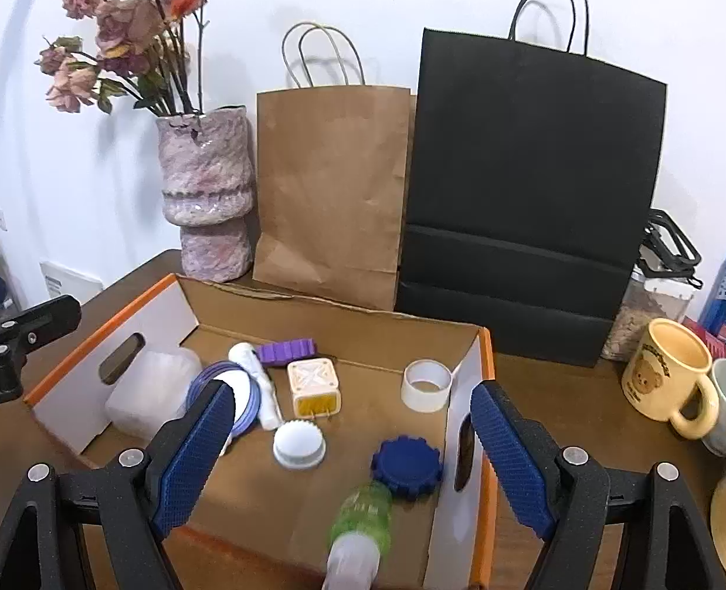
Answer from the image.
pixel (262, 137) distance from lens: 42.5 centimeters.
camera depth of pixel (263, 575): 17.2 centimeters.
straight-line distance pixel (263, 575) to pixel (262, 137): 46.6 centimeters.
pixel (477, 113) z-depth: 28.8 centimeters.
